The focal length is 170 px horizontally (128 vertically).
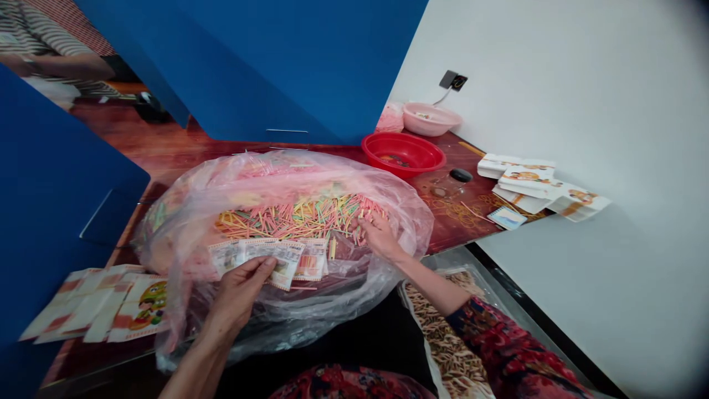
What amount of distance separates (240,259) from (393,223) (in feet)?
1.210

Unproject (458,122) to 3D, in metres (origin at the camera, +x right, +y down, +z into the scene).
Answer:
(0.578, -0.539, 0.914)

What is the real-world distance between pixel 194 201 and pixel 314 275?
0.290 meters

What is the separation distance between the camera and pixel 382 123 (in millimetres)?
758

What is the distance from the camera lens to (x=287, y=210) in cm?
43.0

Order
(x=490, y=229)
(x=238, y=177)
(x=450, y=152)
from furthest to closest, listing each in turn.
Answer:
(x=450, y=152) → (x=490, y=229) → (x=238, y=177)

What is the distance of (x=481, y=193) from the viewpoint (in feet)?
2.185

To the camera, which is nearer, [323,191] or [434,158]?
[323,191]

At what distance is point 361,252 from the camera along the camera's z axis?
16.27 inches

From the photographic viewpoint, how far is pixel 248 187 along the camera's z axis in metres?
0.358

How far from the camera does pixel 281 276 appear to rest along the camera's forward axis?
11.13 inches

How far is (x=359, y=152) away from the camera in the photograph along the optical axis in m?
0.731

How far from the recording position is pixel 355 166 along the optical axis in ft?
1.601

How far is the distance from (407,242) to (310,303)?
0.269 meters

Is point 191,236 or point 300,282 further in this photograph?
point 300,282

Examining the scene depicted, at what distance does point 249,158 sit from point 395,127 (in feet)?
2.172

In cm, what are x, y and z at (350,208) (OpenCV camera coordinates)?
(0.3, 3.3, 47.9)

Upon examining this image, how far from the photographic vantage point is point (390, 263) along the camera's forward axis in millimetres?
327

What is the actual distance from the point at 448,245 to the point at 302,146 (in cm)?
68.1

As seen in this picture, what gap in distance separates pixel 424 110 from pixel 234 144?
3.470 ft

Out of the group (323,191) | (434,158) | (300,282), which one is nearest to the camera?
(300,282)

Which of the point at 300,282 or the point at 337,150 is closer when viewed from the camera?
the point at 300,282

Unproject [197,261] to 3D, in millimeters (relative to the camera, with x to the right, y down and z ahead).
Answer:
(-282, 154, 319)
